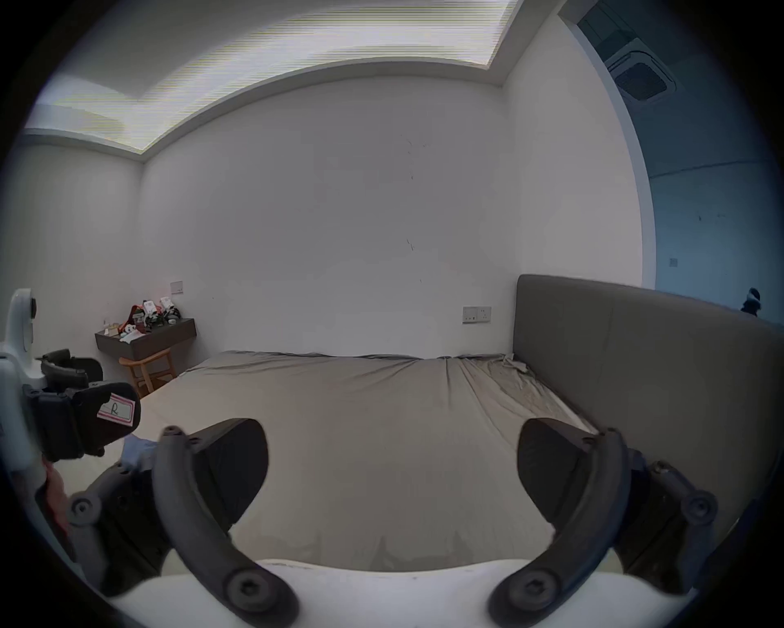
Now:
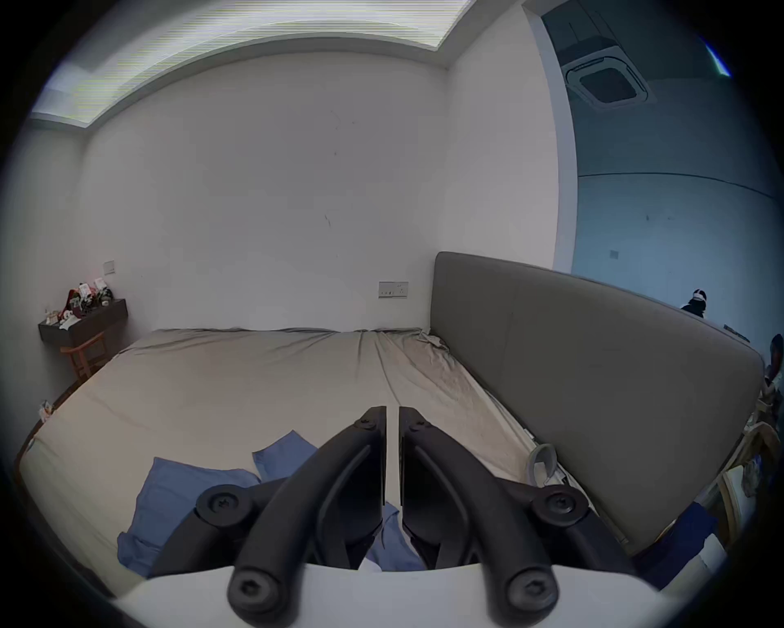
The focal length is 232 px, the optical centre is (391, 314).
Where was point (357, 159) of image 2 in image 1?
[433, 184]
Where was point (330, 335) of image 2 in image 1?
[414, 362]
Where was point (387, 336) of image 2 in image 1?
[472, 362]
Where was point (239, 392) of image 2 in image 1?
[328, 420]
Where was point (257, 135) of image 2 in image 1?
[329, 162]
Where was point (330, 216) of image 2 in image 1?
[412, 242]
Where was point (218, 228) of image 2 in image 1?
[296, 254]
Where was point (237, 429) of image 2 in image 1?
[330, 459]
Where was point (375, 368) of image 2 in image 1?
[467, 395]
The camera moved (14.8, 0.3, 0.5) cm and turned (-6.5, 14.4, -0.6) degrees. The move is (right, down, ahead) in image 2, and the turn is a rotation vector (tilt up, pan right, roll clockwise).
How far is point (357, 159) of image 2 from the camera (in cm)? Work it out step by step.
Match in image 1: (433, 184)
Lens distortion: too large to triangulate
Depth ≈ 110.9 cm
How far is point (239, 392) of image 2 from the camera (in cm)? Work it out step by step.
Match in image 1: (328, 420)
Lens distortion: too large to triangulate
Depth ≈ 72.3 cm
